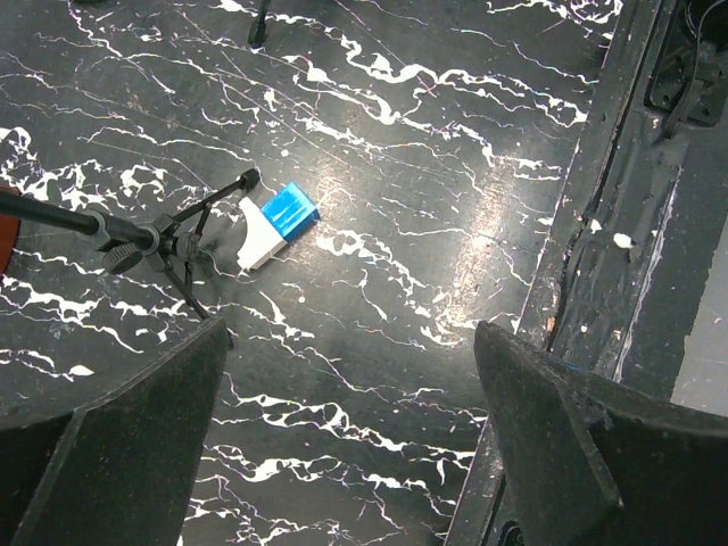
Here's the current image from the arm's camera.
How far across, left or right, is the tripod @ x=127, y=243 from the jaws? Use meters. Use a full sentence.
Relative to the jaws, the side-to-side position of the tripod @ x=127, y=243 is 0.130 m left.

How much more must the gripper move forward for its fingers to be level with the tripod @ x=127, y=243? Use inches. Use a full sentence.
The forward offset of the tripod @ x=127, y=243 from the gripper's fingertips along the approach axis is 3.8 in.

